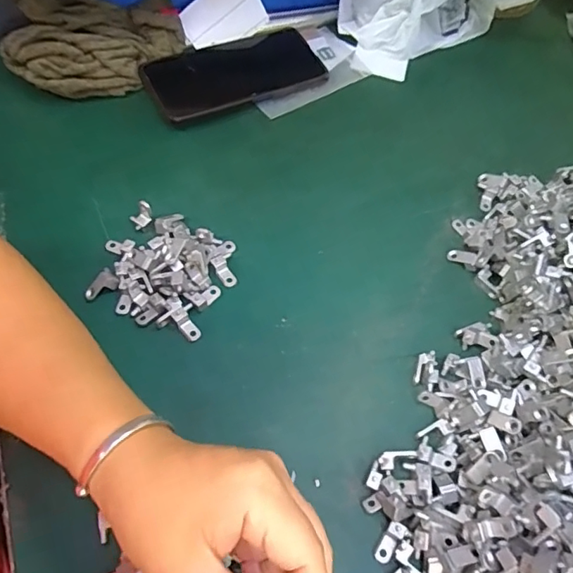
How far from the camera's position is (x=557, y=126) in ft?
1.546

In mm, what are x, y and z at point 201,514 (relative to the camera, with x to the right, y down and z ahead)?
(-34, 94, 204)

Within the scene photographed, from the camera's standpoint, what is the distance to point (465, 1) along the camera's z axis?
0.521 m

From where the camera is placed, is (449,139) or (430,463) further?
(449,139)

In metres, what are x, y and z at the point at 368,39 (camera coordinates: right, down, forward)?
(0.083, -0.245, 0.511)

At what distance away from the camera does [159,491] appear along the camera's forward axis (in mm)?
212

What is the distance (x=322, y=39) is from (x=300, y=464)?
415mm

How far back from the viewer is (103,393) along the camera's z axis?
0.855 feet

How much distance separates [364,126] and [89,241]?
0.257 metres

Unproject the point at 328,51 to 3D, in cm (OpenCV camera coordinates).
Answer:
(4.2, -23.1, 50.7)

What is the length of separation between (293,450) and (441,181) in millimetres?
262

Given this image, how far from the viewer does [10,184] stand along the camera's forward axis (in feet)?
1.381

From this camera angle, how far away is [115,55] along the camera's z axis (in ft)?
1.532

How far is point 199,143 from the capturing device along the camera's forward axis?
0.449m

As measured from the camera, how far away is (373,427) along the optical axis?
1.067 ft

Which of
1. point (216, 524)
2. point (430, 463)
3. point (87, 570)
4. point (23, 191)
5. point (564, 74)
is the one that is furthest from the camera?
point (564, 74)

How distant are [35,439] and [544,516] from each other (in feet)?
0.877

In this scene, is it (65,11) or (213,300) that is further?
(65,11)

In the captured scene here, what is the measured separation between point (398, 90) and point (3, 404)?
0.420 metres

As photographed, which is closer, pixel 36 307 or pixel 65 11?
pixel 36 307

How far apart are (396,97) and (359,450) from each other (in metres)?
0.334

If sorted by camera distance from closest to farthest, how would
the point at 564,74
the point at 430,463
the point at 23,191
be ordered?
1. the point at 430,463
2. the point at 23,191
3. the point at 564,74

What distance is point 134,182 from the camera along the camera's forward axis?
0.419 metres
